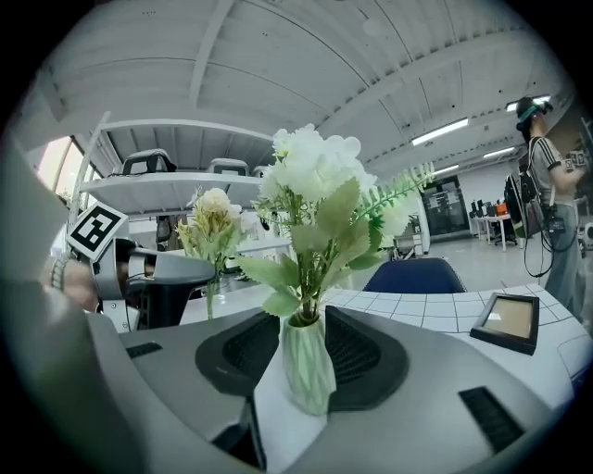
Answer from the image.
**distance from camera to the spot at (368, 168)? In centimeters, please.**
345.8

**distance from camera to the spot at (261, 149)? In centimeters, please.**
112.6

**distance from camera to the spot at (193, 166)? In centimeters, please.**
106.8

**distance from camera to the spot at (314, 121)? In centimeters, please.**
195.2

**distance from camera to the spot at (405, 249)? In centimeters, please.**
372.5

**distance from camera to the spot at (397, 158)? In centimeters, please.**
287.7

